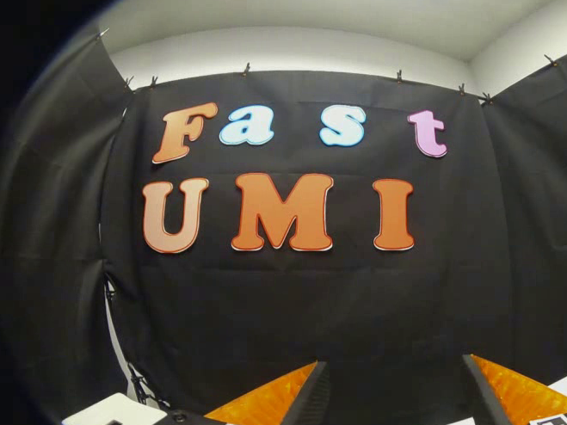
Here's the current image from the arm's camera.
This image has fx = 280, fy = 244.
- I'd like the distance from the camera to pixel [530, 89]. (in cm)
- About 93.4 centimeters from the camera.
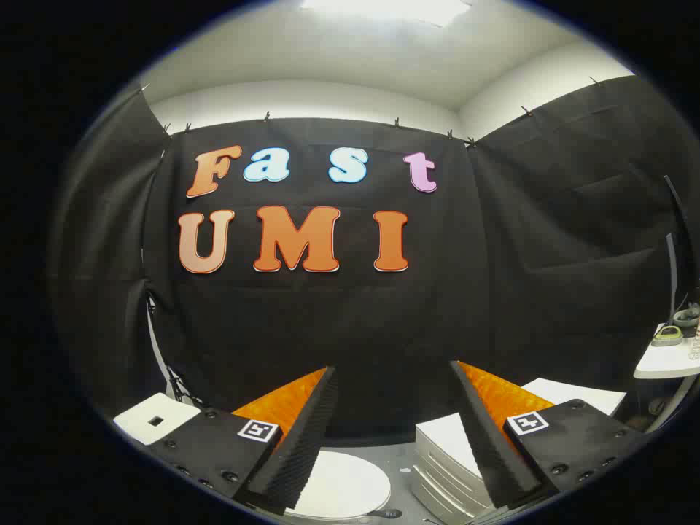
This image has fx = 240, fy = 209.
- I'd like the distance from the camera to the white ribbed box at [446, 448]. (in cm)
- About 35.1 centimeters from the camera.
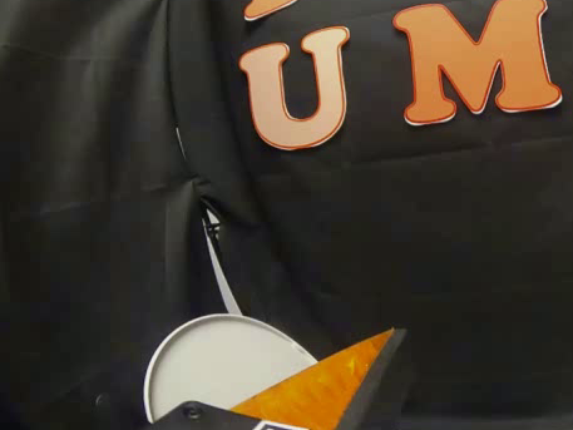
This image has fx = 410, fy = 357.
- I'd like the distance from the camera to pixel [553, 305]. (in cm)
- About 91.2 centimeters from the camera.
